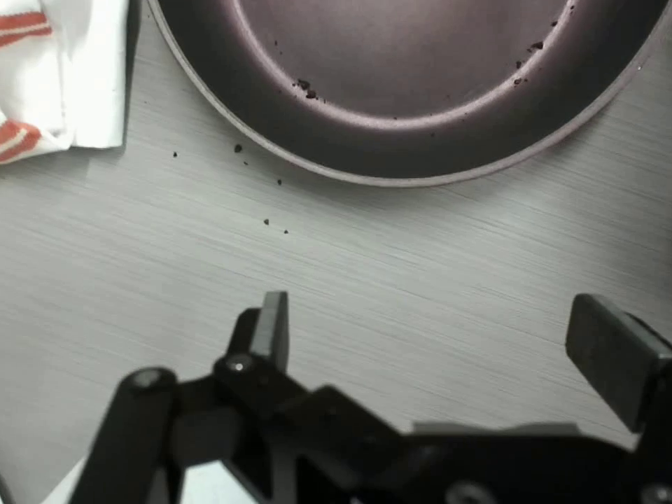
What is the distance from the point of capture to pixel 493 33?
0.344m

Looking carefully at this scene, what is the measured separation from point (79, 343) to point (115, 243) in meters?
0.088

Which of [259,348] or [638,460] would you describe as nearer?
[638,460]

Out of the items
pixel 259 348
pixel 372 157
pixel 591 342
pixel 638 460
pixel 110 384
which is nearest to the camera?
pixel 638 460

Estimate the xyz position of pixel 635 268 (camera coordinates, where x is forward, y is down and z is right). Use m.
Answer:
(0.363, 0.012, 0.211)

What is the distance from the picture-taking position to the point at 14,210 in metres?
0.387

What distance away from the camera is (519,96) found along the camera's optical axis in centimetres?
34.3

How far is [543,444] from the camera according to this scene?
0.094 meters

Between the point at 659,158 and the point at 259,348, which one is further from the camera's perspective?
the point at 659,158

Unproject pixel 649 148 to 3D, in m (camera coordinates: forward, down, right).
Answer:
(0.348, -0.070, 0.211)

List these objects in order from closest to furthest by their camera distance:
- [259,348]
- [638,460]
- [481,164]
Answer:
[638,460] < [259,348] < [481,164]

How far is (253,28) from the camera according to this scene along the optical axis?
0.353 meters

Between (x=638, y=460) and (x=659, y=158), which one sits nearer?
(x=638, y=460)

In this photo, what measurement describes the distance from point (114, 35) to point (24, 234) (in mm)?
167

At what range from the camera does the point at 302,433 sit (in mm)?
88

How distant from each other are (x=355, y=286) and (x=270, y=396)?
27.9cm

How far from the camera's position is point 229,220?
37.8cm

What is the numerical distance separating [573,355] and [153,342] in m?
0.326

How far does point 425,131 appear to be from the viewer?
353mm

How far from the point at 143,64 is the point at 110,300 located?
17.8cm

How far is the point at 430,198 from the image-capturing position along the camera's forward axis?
365 mm

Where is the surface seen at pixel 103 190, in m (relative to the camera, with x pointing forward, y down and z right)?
(0.380, -0.045, -0.173)

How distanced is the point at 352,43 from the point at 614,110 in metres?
0.181
